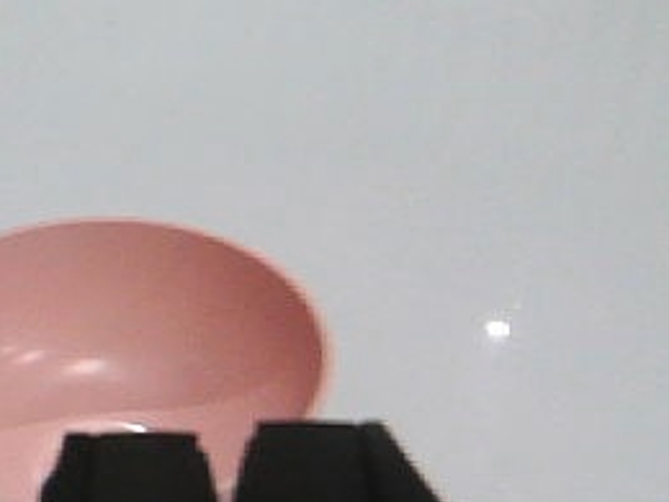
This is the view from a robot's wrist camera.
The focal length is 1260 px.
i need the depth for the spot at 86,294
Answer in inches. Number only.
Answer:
16.4
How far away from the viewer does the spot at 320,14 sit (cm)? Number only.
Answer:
72.0
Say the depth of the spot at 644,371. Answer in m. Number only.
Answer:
0.472
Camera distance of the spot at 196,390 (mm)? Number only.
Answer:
402
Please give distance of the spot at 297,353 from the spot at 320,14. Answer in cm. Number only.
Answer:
37.7
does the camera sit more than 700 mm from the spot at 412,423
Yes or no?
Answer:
No
